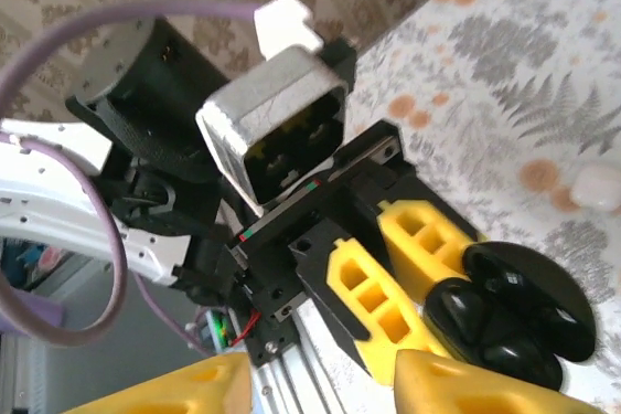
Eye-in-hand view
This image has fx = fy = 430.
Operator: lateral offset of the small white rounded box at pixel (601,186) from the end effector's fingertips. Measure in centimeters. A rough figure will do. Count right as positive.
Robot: +28
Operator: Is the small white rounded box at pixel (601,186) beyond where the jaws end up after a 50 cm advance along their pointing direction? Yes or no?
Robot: No.
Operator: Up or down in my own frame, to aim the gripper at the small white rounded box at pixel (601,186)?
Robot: down
